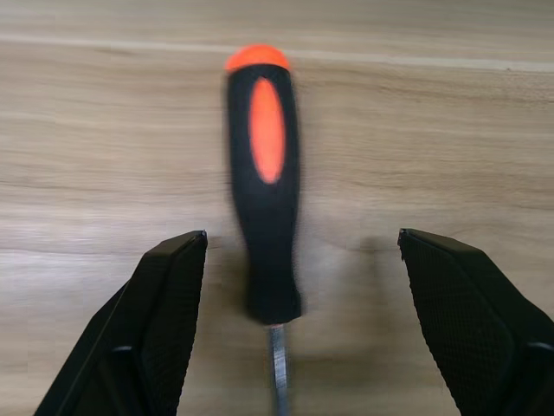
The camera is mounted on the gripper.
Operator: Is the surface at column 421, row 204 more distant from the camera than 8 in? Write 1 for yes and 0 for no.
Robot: 0
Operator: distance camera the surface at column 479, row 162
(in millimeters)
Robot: 133 mm from the camera.
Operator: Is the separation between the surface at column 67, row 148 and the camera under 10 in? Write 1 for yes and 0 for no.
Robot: 1
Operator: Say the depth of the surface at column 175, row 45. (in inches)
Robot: Roughly 5.3 in from the viewpoint.
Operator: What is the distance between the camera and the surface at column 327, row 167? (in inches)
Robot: Close to 5.1 in.
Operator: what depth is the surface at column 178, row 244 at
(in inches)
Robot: 3.6 in from the camera.
